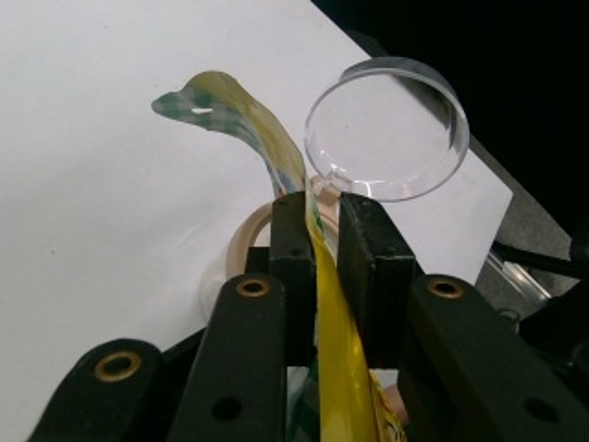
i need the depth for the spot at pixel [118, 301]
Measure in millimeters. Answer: 256 mm.
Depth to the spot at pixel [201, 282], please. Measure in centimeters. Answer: 28.3 cm.
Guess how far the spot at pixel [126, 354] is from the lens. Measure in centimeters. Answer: 6.2 cm.
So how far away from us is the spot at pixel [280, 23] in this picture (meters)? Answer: 0.415 m.
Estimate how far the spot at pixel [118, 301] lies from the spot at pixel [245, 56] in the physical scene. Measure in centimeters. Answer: 25.2 cm.
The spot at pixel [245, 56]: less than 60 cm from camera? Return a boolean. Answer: True
